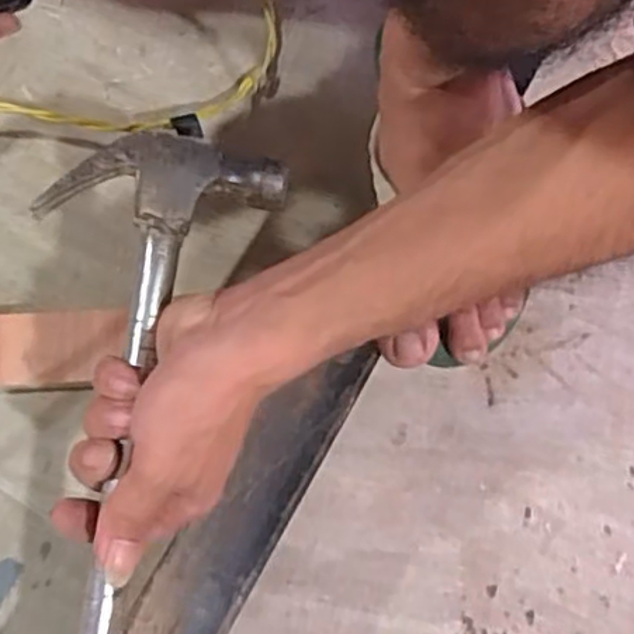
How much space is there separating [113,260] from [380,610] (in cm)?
30.0

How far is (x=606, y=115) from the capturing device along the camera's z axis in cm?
35.5

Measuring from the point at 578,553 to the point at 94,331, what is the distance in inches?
14.08

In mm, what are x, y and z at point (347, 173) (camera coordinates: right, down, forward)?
(23, -111, 633)

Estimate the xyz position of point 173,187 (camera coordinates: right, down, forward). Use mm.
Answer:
(-75, -67, 419)

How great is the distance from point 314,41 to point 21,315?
0.32m

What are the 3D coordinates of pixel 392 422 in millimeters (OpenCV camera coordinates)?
(52, 72, 596)

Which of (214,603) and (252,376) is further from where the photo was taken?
(214,603)

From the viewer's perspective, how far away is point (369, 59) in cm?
66.3

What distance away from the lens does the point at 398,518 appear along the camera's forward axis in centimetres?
57.8

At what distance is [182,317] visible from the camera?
1.310ft

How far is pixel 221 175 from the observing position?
1.401 feet

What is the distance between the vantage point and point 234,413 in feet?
1.28

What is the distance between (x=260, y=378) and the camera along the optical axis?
384 millimetres

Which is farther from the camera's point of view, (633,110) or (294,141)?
(294,141)

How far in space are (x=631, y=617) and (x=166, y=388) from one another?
37.3 cm

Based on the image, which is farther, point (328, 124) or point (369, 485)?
point (328, 124)

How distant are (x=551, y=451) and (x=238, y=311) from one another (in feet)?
1.00

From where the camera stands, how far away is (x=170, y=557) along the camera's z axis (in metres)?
0.46

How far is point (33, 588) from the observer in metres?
0.54

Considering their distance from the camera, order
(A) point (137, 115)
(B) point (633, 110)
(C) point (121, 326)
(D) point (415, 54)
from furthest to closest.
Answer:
1. (A) point (137, 115)
2. (C) point (121, 326)
3. (D) point (415, 54)
4. (B) point (633, 110)

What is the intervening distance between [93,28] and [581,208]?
1.497 feet

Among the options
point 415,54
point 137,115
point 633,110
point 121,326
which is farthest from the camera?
point 137,115
